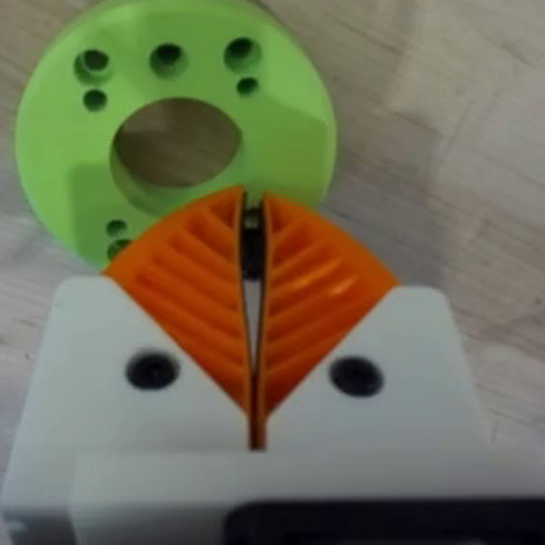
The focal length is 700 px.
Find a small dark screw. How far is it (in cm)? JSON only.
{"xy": [153, 370], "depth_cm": 14.8}
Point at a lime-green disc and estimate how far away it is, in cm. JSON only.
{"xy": [174, 40], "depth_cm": 17.7}
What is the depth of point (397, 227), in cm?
23.6
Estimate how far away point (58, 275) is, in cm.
23.3
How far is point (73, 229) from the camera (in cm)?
21.1
